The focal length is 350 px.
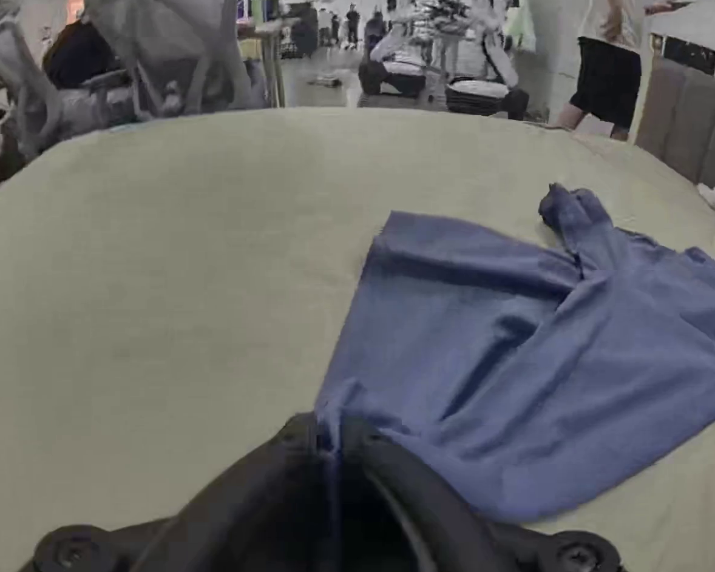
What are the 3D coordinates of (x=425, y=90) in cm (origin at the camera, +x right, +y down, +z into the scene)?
(75.0, -202.3, 320.1)

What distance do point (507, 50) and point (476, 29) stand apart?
0.322 m

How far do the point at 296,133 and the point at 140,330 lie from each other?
1.837ft

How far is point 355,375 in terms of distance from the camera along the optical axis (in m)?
0.246

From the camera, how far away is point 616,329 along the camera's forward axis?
0.772ft

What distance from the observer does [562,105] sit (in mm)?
2502

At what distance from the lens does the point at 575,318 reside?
245 mm

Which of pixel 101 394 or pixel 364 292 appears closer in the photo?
pixel 101 394

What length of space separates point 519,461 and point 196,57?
4.128 feet

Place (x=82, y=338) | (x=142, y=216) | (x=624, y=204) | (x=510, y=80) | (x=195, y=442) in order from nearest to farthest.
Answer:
1. (x=195, y=442)
2. (x=82, y=338)
3. (x=142, y=216)
4. (x=624, y=204)
5. (x=510, y=80)

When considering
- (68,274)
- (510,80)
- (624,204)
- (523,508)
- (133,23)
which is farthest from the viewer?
(510,80)

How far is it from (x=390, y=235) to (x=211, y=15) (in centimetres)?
99.7

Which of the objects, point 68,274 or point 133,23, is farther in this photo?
point 133,23

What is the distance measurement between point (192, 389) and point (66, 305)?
0.650 feet

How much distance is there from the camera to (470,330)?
253mm

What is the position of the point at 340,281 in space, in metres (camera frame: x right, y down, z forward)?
(-0.016, -0.005, 0.330)

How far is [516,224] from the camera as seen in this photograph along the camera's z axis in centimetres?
43.2

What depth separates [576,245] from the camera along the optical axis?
363 mm

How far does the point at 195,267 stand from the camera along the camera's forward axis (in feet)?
1.097

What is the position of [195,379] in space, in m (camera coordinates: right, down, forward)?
(-0.121, 0.072, 0.236)

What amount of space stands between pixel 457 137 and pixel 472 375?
64.2cm

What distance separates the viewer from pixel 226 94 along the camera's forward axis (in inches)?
41.44
